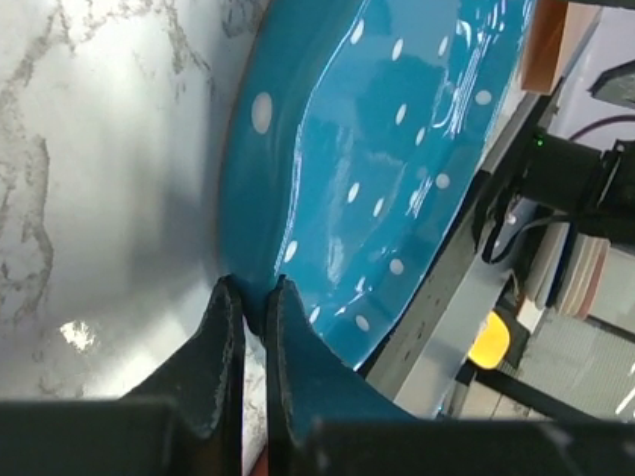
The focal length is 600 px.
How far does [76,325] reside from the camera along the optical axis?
4.67 inches

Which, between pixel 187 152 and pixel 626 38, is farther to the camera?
pixel 626 38

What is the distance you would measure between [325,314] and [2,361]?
0.445ft

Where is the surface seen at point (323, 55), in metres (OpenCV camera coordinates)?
(0.001, -0.036, 0.117)

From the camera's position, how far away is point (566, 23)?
0.377 meters

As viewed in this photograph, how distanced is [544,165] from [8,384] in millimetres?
519

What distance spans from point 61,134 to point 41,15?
0.020 metres

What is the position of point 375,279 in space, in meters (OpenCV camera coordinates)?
(0.024, 0.017, 0.255)

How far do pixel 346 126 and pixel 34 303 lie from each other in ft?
0.358

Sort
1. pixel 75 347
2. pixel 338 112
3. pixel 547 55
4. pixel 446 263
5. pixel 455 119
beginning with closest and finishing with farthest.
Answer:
pixel 75 347
pixel 338 112
pixel 455 119
pixel 547 55
pixel 446 263

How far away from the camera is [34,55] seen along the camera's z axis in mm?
85

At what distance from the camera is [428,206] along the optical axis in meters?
0.268

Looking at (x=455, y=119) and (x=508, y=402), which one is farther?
(x=508, y=402)

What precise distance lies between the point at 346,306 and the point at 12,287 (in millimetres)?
157

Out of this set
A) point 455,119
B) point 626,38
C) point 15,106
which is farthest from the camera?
point 626,38

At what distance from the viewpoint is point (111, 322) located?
0.129 meters

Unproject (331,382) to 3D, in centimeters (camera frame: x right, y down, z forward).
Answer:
(0.2, 2.1, 8.6)

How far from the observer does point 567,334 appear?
4.555 meters

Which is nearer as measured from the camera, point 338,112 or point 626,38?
point 338,112

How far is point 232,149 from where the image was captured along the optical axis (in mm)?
132

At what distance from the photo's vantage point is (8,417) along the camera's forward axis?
33mm

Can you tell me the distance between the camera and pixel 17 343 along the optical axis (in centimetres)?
10.6

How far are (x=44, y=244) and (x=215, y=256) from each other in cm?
5.9
